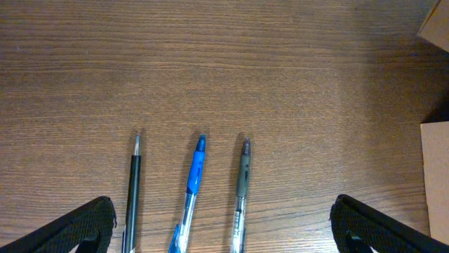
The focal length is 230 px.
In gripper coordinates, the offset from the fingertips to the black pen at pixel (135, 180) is 8.5 centimetres left, 6.8 centimetres down and 10.1 centimetres forward.
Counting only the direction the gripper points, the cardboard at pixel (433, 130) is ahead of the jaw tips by 14.0 centimetres.
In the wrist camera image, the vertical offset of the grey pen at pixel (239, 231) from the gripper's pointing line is 11.6 centimetres down.
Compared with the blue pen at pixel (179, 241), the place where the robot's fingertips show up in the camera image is higher.
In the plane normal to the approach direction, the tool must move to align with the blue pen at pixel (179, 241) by 4.2 centimetres left and 12.1 centimetres down.
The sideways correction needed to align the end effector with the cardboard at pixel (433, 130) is 21.9 centimetres right.
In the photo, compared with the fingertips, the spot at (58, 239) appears lower.
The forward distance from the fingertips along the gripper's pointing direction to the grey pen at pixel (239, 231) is 8.3 centimetres.
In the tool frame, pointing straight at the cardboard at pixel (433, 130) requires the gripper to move down.
